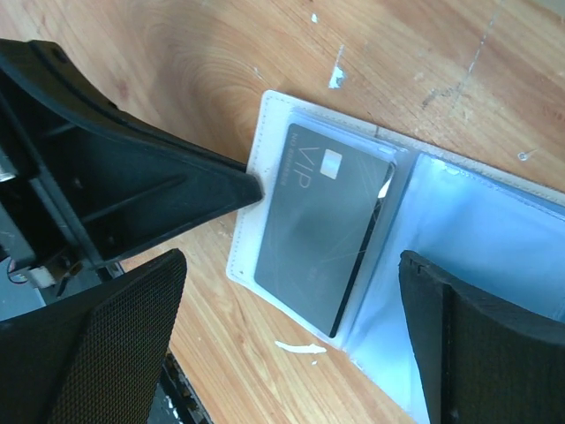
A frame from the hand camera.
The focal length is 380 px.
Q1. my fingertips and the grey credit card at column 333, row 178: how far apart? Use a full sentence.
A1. The grey credit card is located 39 mm from the end effector's fingertips.

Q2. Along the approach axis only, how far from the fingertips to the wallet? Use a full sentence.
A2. The gripper's remaining advance to be level with the wallet is 20 mm.

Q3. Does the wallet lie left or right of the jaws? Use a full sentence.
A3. For alignment with the wallet, the direction of travel is right.

